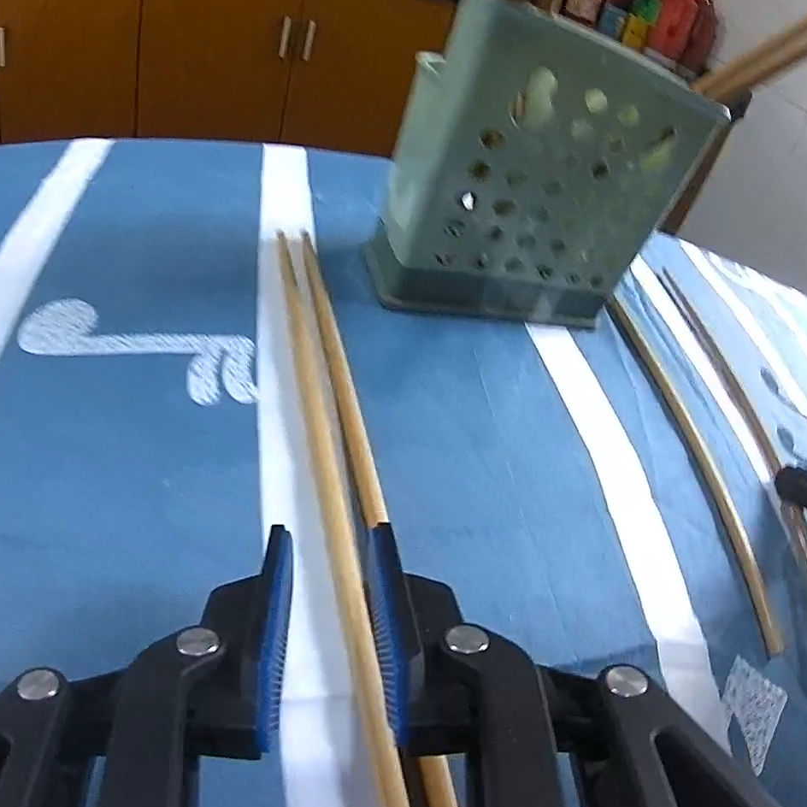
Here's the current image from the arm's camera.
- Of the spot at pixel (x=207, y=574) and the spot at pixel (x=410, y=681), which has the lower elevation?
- the spot at pixel (x=207, y=574)
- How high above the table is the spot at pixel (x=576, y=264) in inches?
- 1.5 inches
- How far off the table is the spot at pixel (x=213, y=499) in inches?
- 0.0 inches
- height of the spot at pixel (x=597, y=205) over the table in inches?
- 2.9 inches
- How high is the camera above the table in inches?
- 5.6 inches
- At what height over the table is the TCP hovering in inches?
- 0.9 inches
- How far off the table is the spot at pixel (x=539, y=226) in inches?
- 2.2 inches
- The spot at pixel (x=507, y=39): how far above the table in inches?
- 5.1 inches
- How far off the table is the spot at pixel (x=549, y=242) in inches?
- 1.9 inches
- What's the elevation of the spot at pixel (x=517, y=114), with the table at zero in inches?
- 4.0 inches
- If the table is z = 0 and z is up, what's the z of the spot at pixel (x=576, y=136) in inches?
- 4.0 inches
